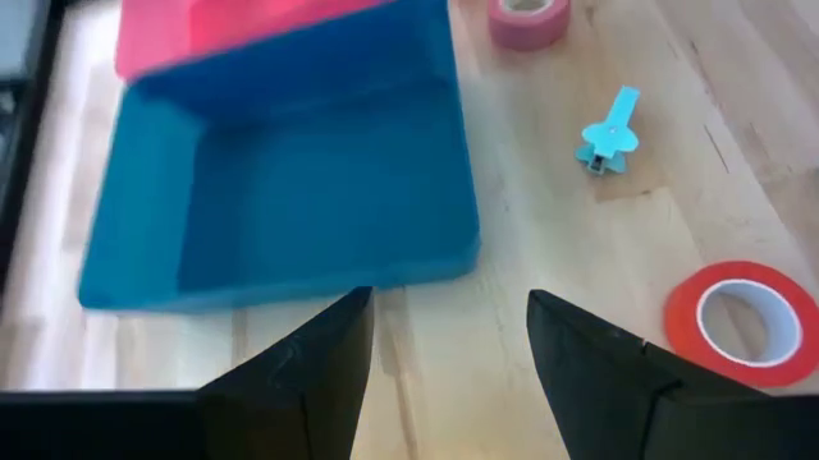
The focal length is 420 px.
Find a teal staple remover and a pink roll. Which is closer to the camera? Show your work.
Teal staple remover: pixel (612, 139), depth ≈ 25.0 cm
Pink roll: pixel (527, 21), depth ≈ 29.8 cm
Compare the depths: 25.0 < 29.8
Closer to the camera: teal staple remover
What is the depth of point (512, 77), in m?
0.312
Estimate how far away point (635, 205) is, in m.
0.258
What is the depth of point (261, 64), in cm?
31.1
